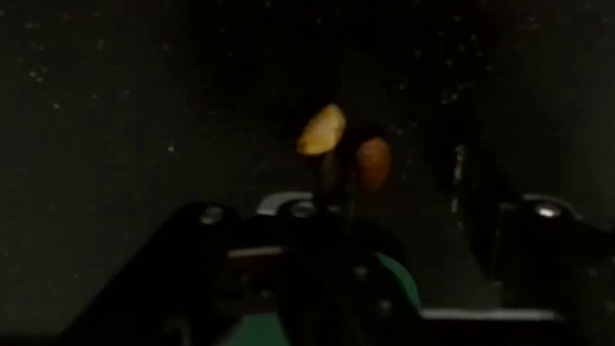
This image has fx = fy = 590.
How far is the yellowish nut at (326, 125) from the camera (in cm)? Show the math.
Physical size ≈ 1.5 cm
Opposite edges: (309, 156), (338, 106)
Size in the image = √((338 − 309)² + (156 − 106)²) = 58 px
Depth = focal length × physical size / size in the image = 590 × 1.5 / 58 = 15.3 cm
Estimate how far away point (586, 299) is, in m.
0.092
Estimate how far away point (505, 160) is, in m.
0.169
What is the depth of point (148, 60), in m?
0.145
